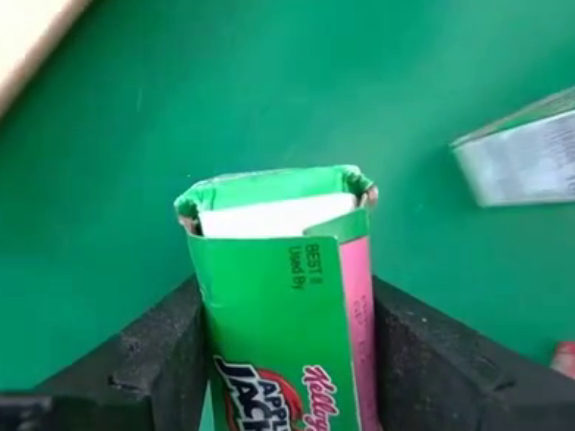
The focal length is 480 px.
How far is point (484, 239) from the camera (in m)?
0.271
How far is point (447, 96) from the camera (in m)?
0.274
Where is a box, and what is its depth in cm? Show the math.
Location: (274, 222)
Edge pixels: (207, 325), (372, 317)
Size in pixels = √((372 − 207)² + (325 − 317)²) = 165 px
Real size ≈ 2.9 cm
Depth = focal length × real size ÷ size in pixels = 480 × 2.9 ÷ 165 = 8.4 cm
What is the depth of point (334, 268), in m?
0.079
